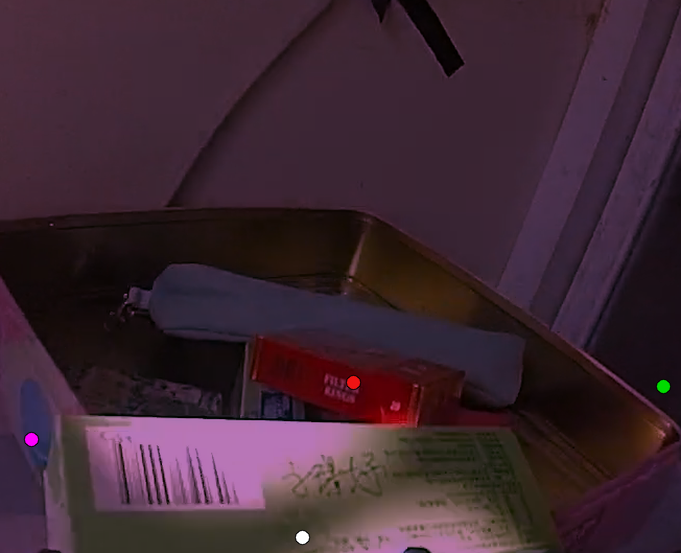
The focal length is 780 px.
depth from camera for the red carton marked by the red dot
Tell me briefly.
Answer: 33.3 cm, roughly.
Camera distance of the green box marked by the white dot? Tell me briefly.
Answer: 14.3 cm, roughly.
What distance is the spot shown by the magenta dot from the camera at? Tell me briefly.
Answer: Its depth is about 32.2 cm.
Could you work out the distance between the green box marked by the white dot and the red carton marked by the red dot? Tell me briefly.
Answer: 19.0 cm
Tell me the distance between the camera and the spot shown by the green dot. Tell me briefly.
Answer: That's 66.8 cm.
